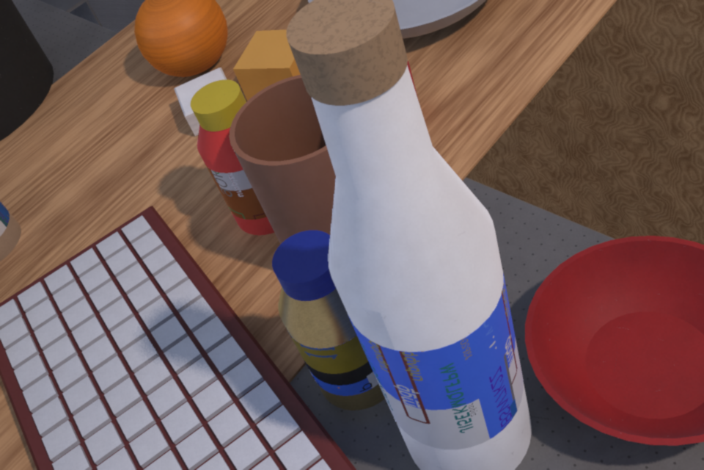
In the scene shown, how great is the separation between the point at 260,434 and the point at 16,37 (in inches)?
17.36

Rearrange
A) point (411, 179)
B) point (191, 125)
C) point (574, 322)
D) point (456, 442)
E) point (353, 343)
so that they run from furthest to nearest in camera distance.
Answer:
point (191, 125) > point (574, 322) > point (353, 343) > point (456, 442) > point (411, 179)

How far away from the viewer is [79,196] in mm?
571

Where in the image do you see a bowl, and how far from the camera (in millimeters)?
(625, 338), 378 millimeters

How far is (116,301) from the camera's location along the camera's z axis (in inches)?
18.40

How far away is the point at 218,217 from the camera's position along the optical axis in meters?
0.516

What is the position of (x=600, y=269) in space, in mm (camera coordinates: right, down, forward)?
(124, 17, 387)

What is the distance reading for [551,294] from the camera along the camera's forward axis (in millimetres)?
379

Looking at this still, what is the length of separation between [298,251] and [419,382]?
0.088 m

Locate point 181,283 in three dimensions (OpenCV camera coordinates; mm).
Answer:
(-102, 29, 463)

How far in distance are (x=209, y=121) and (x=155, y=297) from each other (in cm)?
10.9

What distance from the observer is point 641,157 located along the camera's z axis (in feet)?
2.948

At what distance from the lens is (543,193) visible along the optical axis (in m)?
1.079

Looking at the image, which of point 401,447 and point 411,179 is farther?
point 401,447

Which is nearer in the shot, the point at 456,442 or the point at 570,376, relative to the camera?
the point at 456,442

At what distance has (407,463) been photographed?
14.50 inches

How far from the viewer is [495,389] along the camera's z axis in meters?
0.302

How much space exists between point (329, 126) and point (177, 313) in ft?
0.850
